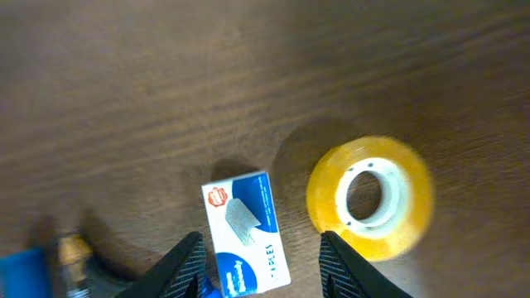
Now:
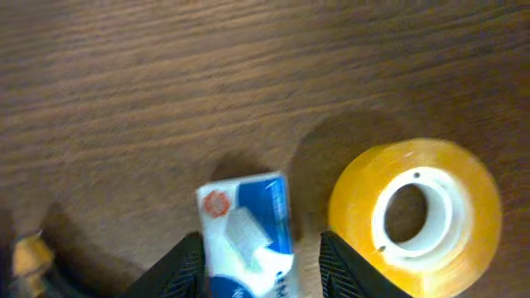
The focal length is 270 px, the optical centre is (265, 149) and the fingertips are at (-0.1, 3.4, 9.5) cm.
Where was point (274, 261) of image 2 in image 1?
[264, 237]
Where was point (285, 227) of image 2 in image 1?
[272, 212]
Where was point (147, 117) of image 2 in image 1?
[158, 135]
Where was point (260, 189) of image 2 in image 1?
[249, 183]
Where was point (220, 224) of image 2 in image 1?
[221, 212]
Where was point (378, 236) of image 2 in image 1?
[344, 214]
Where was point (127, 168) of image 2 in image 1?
[144, 176]
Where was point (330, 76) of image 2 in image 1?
[299, 93]
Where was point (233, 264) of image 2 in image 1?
[234, 241]
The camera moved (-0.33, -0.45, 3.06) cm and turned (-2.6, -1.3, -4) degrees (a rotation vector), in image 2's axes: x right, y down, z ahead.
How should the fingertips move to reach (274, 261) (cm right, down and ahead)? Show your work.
Match in image 1: (264, 237)
Lens distortion: small
With the camera's turn undone = (264, 237) rotated by (2.6, 1.3, 4) degrees = (264, 224)
Disparity in y = 224 − 261 = -37 px
Pixels from centre = 224 − 149 = 75 px
Depth = (focal length × move down − pixels from centre × move ahead) ÷ disparity = (270 × (-0.45) − 75 × 3.06) ÷ (-37) = (-121.5 − 229.5) ÷ (-37) = -351 ÷ (-37) = 9.5 cm
Right of the camera = (x − centre x) × depth ÷ focal length = (274 − 265) × 9.5 ÷ 270 = 0.3 cm
Down from the camera = (y − centre y) × depth ÷ focal length = (261 − 149) × 9.5 ÷ 270 = 3.9 cm
Offset = (right, down, depth) − fingertips = (0.3, 3.9, 9.5) − (-0.1, 3.4, 9.5) = (0.4, 0.5, 0.0) cm
Between the fingers? yes
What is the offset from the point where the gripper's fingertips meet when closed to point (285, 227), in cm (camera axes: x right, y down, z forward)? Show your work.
Match in image 1: (272, 212)
Lens distortion: small
With the camera's turn undone = (272, 212) rotated by (2.6, 1.3, 4) degrees = (274, 200)
Disparity in y = 200 − 227 = -27 px
Pixels from centre = 200 − 149 = 51 px
Depth = (focal length × move down − pixels from centre × move ahead) ÷ disparity = (270 × (-0.45) − 51 × 3.06) ÷ (-27) = (-121.5 − 156.06) ÷ (-27) = -277.56 ÷ (-27) = 10.3 cm
Right of the camera = (x − centre x) × depth ÷ focal length = (285 − 265) × 10.3 ÷ 270 = 0.8 cm
Down from the camera = (y − centre y) × depth ÷ focal length = (227 − 149) × 10.3 ÷ 270 = 3.0 cm
Offset = (right, down, depth) − fingertips = (0.8, 3.0, 10.3) − (-0.1, 3.4, 9.5) = (0.9, -0.4, 0.8) cm
Between the fingers? maybe
